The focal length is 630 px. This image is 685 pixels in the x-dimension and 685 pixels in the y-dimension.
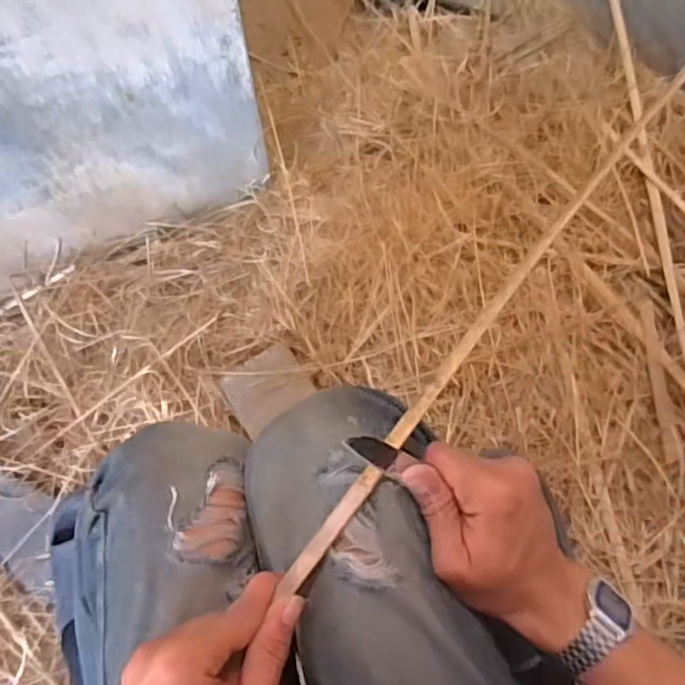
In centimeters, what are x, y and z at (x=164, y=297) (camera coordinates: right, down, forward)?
(-26.4, -6.7, 94.5)

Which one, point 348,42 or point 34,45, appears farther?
point 348,42

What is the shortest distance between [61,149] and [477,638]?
71.1cm

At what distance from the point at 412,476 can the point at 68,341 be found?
0.68 m

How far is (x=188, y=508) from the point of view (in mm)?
394

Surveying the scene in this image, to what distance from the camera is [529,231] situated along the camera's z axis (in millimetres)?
924

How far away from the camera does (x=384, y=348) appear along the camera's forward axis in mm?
857

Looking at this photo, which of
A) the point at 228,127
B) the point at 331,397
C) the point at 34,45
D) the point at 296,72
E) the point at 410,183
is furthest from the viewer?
the point at 296,72

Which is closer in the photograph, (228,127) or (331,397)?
(331,397)

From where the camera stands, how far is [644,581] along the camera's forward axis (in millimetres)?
764

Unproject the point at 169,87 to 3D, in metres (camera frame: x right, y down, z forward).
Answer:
(-0.208, -0.307, 0.769)

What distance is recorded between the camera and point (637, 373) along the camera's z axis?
83.7 centimetres

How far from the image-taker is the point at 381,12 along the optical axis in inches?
46.87

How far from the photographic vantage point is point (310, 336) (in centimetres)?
86.5

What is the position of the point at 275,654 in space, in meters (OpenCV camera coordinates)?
(-0.036, 0.168, 0.337)

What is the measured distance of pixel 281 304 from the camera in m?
0.87

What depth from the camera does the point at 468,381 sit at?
849mm

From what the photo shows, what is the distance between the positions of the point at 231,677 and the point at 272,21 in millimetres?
1168

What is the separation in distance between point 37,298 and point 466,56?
0.79m

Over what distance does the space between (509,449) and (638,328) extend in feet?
0.79

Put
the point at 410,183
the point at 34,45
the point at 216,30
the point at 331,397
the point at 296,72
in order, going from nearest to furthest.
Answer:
the point at 331,397 → the point at 34,45 → the point at 216,30 → the point at 410,183 → the point at 296,72

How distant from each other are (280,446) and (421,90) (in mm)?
854
